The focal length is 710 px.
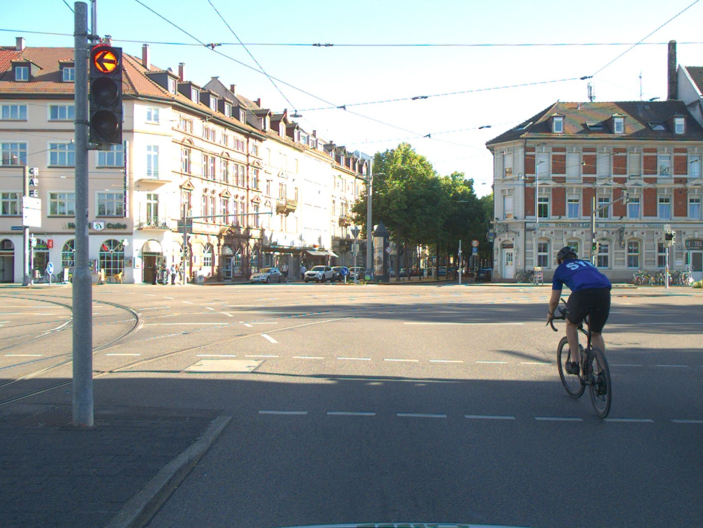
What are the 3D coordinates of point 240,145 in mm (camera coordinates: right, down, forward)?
(-11258, -11346, 72052)

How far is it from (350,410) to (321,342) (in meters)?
5.64

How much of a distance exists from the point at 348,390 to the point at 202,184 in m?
58.9

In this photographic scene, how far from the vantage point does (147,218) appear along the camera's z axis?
58.2m

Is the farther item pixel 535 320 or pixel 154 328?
pixel 535 320

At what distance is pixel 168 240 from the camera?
59125 millimetres

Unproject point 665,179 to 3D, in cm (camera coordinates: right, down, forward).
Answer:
(2571, -658, 5723)

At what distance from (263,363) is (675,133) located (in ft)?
184

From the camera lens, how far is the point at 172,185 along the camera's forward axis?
59809 mm

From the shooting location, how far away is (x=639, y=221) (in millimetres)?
57165

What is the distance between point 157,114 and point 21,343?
49127mm

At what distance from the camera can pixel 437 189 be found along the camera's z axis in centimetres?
6936

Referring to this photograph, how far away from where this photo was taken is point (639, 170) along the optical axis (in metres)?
57.4

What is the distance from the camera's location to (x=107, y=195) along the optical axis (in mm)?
58005

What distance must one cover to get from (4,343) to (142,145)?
4791 cm

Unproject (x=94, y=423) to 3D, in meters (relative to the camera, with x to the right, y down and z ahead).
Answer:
(-2.21, 1.31, 6.20)

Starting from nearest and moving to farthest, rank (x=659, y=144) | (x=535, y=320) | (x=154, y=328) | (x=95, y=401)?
(x=95, y=401)
(x=154, y=328)
(x=535, y=320)
(x=659, y=144)

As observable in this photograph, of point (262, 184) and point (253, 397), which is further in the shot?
point (262, 184)

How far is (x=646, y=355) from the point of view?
455 inches

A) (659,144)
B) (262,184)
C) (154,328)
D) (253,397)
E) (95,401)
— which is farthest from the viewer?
(262,184)

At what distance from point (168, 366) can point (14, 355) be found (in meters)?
2.76

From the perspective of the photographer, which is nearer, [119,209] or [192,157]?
[119,209]

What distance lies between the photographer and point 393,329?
15226 millimetres
